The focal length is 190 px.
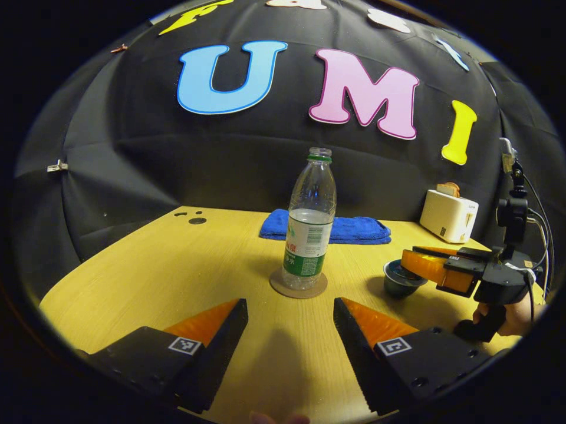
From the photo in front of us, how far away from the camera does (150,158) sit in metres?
0.49

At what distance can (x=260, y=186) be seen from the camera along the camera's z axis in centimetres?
54.3

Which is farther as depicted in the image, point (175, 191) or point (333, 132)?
point (175, 191)

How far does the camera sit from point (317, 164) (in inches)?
8.47

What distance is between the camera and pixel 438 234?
0.47 meters

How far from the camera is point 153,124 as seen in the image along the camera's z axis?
0.43 metres

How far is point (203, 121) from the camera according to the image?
1.440 ft

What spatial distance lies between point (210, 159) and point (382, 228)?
53.7 cm

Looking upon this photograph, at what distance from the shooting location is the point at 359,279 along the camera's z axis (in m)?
0.30

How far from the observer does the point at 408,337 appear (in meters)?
0.06

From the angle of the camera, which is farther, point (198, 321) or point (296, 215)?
point (296, 215)

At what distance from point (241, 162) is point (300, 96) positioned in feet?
0.86

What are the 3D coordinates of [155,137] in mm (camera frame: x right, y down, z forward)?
(-402, -270, 455)

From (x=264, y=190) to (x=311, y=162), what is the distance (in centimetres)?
34.3

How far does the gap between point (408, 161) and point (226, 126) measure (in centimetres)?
55.5

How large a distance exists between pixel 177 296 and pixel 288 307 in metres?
0.17

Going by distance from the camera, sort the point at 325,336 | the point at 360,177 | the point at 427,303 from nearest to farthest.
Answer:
the point at 325,336, the point at 427,303, the point at 360,177

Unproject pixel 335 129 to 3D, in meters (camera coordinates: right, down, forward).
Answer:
(0.140, -0.255, 0.452)

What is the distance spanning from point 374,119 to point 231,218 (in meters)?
0.53

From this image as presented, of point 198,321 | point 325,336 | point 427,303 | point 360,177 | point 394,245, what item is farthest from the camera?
point 360,177

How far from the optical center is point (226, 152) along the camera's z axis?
48.9cm

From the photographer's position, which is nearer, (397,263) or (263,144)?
(397,263)

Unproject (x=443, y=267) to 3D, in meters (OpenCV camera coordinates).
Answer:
(0.208, 0.081, 0.169)
